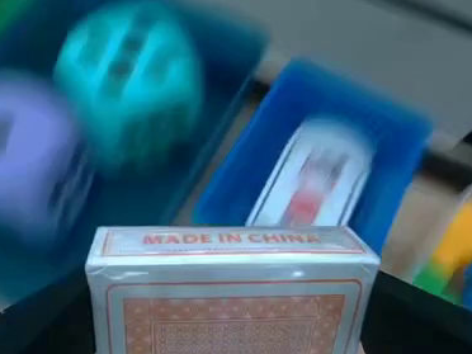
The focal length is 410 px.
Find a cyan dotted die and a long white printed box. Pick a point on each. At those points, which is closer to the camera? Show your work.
Cyan dotted die: at (128, 76), depth ≈ 25.8 cm
Long white printed box: at (230, 305), depth ≈ 9.4 cm
Depths: 9.4 < 25.8
Answer: long white printed box
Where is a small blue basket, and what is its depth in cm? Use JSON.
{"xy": [308, 93], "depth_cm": 32.4}
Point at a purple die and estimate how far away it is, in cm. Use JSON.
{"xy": [6, 169], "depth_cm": 23.2}
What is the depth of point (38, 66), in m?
0.34
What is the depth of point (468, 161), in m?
0.33
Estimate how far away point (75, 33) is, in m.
0.27
